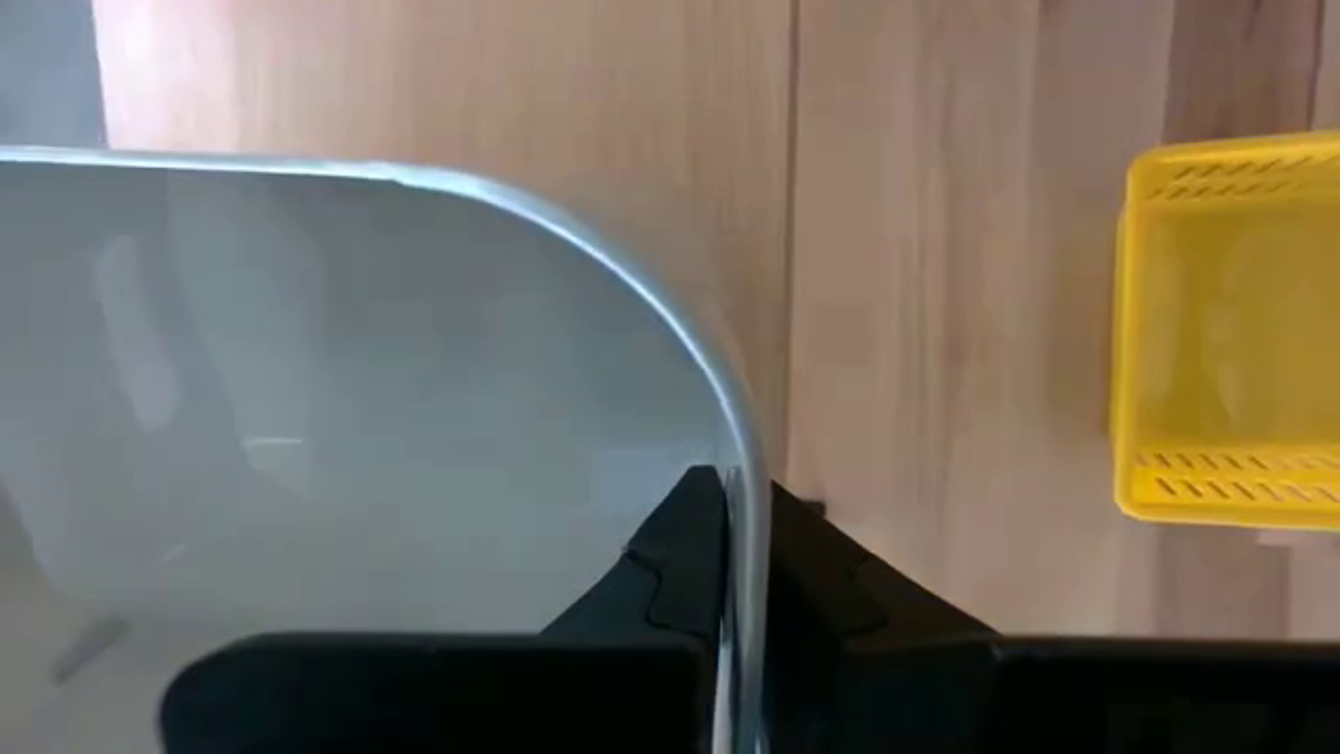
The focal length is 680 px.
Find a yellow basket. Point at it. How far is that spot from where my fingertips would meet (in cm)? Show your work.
Where the fingertips would meet: at (737, 501), depth ≈ 11.0 cm
Yellow basket: at (1225, 365), depth ≈ 24.7 cm
Forward = object depth - fingertip depth = 24.7 - 11.0 = 13.7 cm
Right of the fingertips ≈ 19.3 cm
Down from the fingertips ≈ -2.6 cm
Straight-line distance = √(forward² + right² + down²) = √(13.7² + 19.3² + (-2.6)²) = 23.8 cm
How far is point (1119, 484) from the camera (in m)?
0.21
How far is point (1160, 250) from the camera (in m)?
0.25
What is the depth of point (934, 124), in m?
0.27
